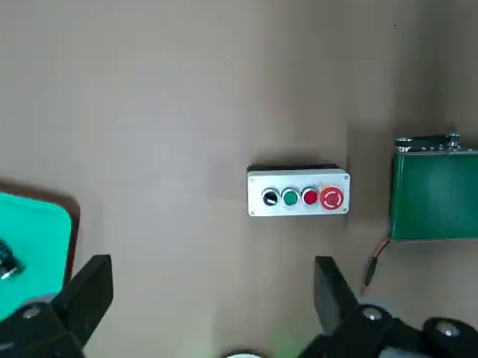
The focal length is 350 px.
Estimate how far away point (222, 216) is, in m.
0.656
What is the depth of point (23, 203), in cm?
62.3
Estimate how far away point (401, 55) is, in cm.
59.8
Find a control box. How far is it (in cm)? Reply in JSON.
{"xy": [278, 191], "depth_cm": 57.5}
